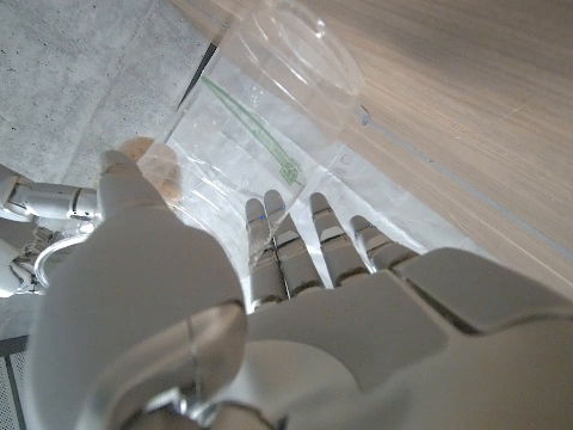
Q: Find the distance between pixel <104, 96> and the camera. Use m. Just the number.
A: 0.854
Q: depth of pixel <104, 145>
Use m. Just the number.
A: 0.943
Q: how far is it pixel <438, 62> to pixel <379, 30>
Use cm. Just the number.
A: 4.9
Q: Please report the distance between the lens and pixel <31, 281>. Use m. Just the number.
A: 0.180
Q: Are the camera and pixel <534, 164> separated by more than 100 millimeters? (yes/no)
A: Yes
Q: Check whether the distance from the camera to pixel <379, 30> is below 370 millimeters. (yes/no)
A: Yes
